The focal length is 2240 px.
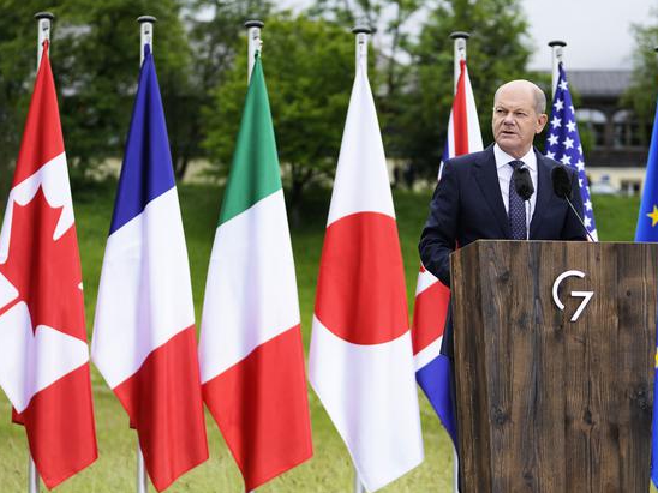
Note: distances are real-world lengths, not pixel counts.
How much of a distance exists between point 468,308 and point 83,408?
471cm

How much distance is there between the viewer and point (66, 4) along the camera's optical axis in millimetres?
64241

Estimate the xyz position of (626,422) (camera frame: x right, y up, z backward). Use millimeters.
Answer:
(913, -542, -6899)

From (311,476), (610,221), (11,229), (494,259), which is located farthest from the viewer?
(610,221)

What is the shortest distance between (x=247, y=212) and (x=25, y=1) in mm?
58191

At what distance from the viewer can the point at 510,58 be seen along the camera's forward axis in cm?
5881

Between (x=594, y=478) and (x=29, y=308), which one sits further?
(x=29, y=308)

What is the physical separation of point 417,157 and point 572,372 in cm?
5787

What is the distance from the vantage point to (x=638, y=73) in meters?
71.2

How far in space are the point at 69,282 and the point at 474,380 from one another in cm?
470

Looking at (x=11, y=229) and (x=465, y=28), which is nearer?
(x=11, y=229)

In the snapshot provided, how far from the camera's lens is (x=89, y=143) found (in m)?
63.0

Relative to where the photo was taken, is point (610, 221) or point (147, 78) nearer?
point (147, 78)

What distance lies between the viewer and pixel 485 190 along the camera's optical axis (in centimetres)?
796

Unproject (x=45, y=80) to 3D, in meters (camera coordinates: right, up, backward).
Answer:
(-1.46, 0.85, -11.50)

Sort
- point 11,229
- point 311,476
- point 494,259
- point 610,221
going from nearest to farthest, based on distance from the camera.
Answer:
point 494,259, point 11,229, point 311,476, point 610,221

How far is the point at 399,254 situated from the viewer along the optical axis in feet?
39.7

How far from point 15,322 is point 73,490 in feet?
26.0

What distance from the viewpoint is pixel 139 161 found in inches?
454

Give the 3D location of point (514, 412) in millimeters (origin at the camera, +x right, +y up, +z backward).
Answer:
(560, -500, -6779)

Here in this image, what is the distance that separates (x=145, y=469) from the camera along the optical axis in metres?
11.4

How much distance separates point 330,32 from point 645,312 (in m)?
52.4

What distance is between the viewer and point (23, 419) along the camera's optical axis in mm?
11482
